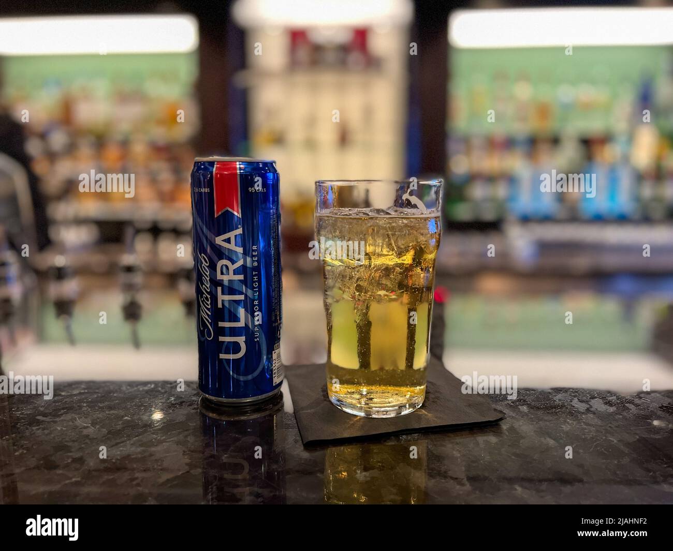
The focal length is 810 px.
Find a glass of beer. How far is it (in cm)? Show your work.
Location: (378, 289)
Edge pixels: (376, 416), (378, 180)
Span in pixels = √((378 - 376)² + (416 - 180)²) = 236 px
True span ≈ 14.7 cm
Distance = focal length × true span / span in pixels = 810 × 14.7 / 236 = 50.5 cm
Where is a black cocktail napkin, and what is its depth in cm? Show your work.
Location: (354, 426)
Edge pixels: (293, 405), (503, 414)
Span in pixels = √((503 - 293)² + (414 - 405)²) = 210 px
True span ≈ 13.1 cm
Distance = focal length × true span / span in pixels = 810 × 13.1 / 210 = 50.5 cm
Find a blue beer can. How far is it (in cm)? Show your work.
Location: (238, 278)
Edge pixels: (234, 159), (240, 403)
Span in pixels = √((240 - 234)² + (403 - 159)²) = 244 px
True span ≈ 15.2 cm
Distance = focal length × true span / span in pixels = 810 × 15.2 / 244 = 50.5 cm
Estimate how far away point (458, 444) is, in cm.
47.3
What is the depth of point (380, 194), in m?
0.50
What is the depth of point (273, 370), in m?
0.52
